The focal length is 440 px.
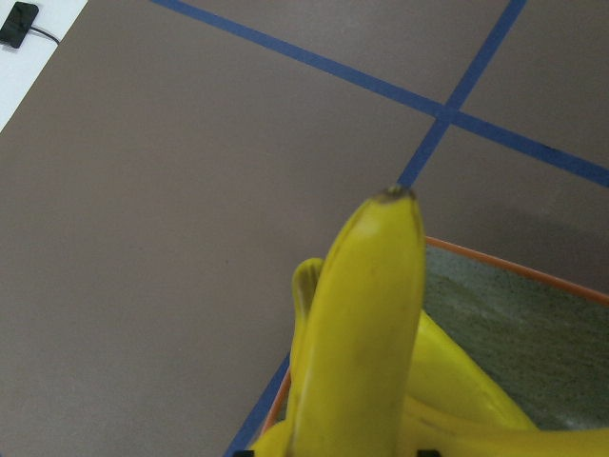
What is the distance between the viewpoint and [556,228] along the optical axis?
25.5cm

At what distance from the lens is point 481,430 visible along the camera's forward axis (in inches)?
6.84

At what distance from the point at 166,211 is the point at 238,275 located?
3.46 inches

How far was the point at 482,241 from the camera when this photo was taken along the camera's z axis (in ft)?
0.879

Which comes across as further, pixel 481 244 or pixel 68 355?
pixel 68 355

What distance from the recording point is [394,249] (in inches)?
5.40

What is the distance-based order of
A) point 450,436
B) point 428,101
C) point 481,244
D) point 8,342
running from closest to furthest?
point 450,436, point 481,244, point 428,101, point 8,342

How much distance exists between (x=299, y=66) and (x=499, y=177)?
174 mm

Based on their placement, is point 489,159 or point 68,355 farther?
point 68,355

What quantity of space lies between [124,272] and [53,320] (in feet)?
0.260

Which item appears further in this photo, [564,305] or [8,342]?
[8,342]

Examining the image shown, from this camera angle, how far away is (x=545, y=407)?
207mm

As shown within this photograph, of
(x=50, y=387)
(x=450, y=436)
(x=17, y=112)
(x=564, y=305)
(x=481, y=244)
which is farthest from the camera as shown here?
(x=17, y=112)

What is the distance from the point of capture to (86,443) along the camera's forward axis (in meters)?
0.332

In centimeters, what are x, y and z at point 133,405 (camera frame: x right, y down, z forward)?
(-12.6, 12.9, 32.6)

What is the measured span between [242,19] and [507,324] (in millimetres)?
320

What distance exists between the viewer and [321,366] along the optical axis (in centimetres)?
14.1

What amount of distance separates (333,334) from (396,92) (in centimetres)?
22.3

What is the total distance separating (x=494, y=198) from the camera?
10.68 inches

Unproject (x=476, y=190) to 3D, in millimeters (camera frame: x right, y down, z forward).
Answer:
(107, -25, 276)

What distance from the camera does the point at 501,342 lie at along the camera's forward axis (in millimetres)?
211

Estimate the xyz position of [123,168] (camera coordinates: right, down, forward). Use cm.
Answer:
(-15.9, -5.4, 38.7)

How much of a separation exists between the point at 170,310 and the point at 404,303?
0.240 m
